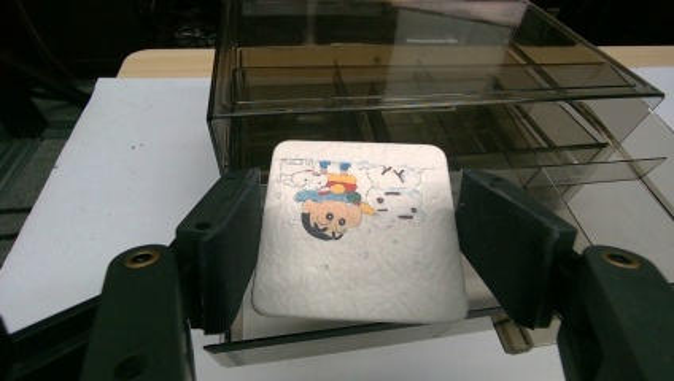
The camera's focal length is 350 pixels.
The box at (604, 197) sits 0.183 m from the camera.
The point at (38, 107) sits 1.182 m from the camera.
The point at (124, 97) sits 0.311 m from the camera.
